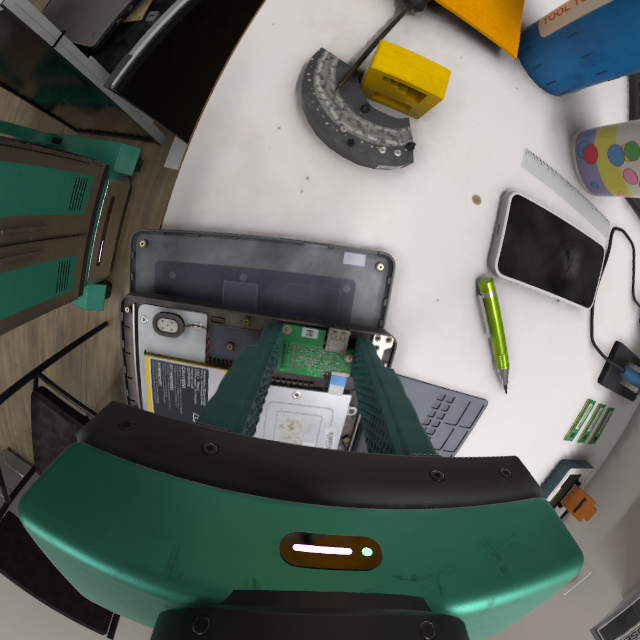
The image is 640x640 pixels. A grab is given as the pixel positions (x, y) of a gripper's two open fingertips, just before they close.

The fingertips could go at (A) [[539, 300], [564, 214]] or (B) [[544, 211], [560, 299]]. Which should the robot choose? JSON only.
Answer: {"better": "A", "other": "too_narrow"}

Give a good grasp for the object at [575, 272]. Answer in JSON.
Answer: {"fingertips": [[542, 302], [562, 212]]}

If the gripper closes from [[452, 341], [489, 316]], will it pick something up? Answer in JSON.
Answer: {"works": false, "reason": "finger_hits_object"}

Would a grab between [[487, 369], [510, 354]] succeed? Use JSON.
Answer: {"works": true}

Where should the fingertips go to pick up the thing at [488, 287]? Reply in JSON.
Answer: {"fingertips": [[477, 349], [509, 331]]}

